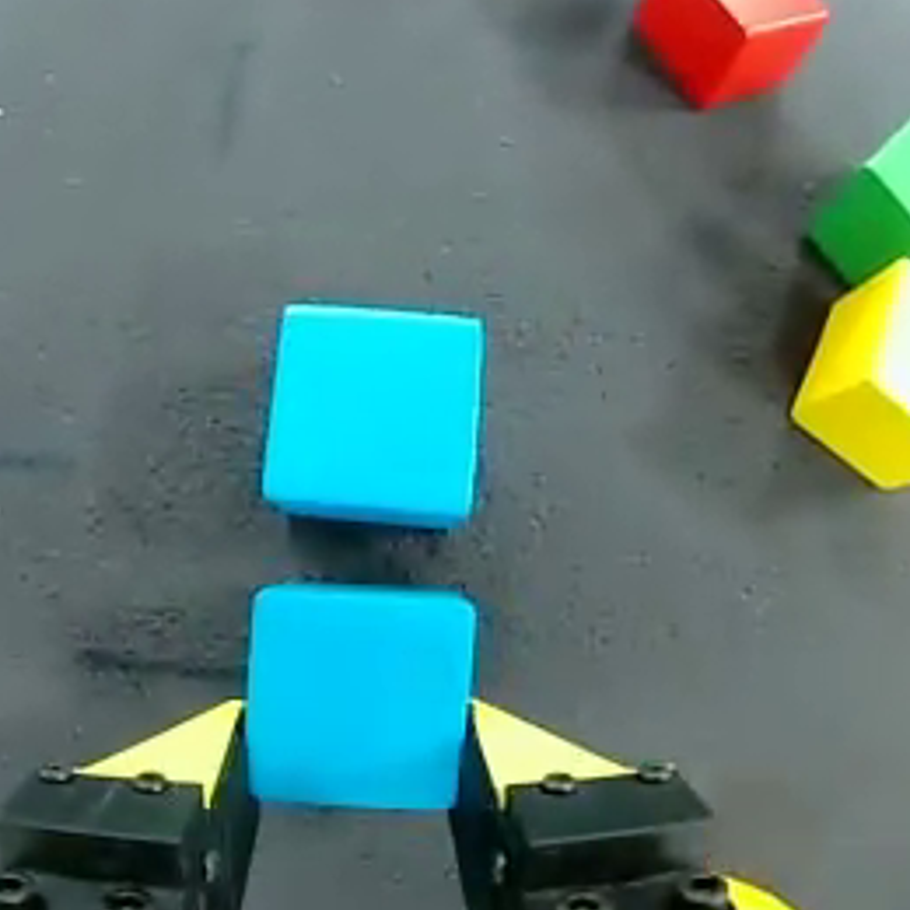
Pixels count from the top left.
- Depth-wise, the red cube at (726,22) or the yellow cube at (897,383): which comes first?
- The yellow cube, it seems.
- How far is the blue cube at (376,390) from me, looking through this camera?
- I'd say 10.9 centimeters.
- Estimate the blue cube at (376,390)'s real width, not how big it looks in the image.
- Around 3.0 centimeters, I'd say.
